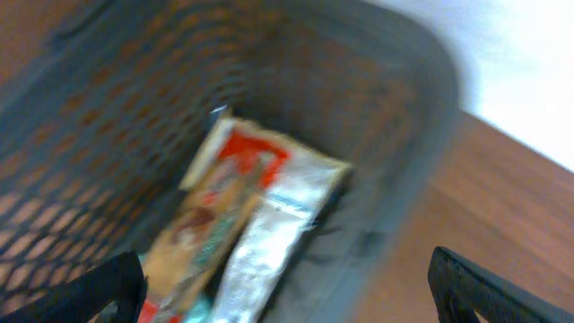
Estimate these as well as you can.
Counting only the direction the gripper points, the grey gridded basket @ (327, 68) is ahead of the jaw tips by 10 inches.
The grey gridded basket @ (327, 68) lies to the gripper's right.
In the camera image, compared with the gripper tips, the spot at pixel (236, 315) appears lower.
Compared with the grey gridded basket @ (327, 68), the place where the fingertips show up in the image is lower.
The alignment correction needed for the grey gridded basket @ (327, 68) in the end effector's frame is 2 inches to the right and 1 inch up.
